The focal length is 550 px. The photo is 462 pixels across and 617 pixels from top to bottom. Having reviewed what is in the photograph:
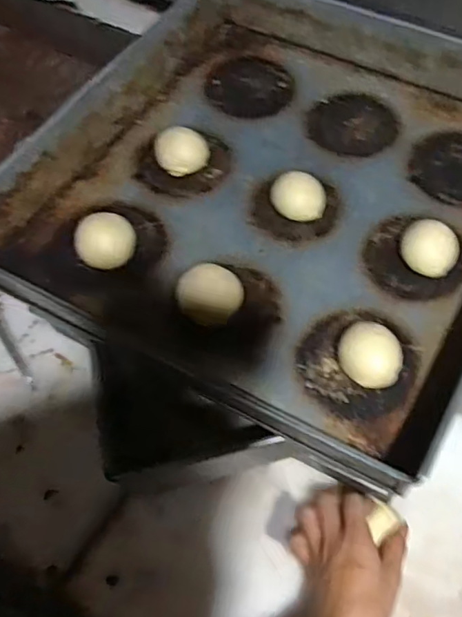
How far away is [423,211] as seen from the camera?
48.8 centimetres

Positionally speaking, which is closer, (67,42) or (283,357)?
(283,357)

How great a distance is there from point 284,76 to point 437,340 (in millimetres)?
337

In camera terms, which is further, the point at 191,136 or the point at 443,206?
the point at 191,136

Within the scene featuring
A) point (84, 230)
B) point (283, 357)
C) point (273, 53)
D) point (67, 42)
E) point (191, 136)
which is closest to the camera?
point (283, 357)

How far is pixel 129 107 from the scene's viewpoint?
1.900 ft

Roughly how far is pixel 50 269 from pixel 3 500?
0.229m

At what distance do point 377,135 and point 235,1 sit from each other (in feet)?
0.736

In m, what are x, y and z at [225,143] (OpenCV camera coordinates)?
(-0.001, -0.156, 0.559)

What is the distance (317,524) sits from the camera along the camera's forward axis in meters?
0.449

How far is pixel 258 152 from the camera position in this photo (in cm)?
55.1

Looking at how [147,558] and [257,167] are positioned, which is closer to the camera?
[147,558]

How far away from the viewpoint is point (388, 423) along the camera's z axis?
0.386m

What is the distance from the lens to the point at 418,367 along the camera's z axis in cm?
40.2

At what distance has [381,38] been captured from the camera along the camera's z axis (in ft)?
1.819

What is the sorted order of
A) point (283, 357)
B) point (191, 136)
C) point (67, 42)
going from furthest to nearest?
1. point (67, 42)
2. point (191, 136)
3. point (283, 357)

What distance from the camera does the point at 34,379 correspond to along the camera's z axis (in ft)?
1.984

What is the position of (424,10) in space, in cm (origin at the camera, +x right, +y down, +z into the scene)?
(89.2, -133.6, 253.3)

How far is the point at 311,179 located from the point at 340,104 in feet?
0.408

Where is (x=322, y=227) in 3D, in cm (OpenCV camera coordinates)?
(8.5, -7.1, 49.4)

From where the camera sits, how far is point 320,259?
476 mm

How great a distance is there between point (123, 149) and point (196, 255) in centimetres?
15.2

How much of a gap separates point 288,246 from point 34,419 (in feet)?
1.025
